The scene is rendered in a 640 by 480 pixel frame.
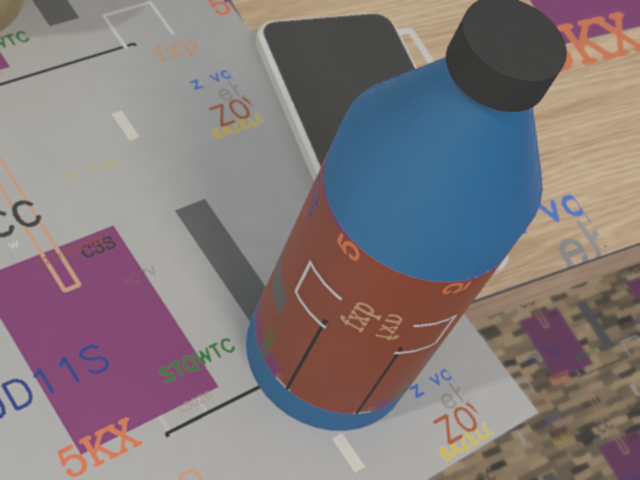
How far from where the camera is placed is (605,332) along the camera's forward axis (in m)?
1.578

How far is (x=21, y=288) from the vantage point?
0.444 m

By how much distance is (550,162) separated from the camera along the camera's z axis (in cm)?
55.5

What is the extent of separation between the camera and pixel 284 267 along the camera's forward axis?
41.0 centimetres

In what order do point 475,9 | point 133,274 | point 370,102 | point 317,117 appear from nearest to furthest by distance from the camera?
point 475,9 → point 370,102 → point 133,274 → point 317,117

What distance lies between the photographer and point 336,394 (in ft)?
1.391

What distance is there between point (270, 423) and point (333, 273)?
88 mm

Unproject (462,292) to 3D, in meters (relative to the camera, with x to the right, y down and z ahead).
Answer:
(0.044, 0.016, 0.374)

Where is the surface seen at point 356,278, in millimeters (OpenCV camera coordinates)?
(11, 12, 371)

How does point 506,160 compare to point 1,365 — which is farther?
point 1,365

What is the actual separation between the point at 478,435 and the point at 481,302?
6.7cm

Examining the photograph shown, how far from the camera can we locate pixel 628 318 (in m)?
1.602

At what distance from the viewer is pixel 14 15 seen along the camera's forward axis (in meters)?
0.508

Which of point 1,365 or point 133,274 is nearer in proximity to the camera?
point 1,365

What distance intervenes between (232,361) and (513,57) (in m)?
0.183

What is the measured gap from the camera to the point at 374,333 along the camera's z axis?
15.31 inches

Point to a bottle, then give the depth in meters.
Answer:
[406, 221], 0.345 meters

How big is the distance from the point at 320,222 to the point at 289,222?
4.74 inches
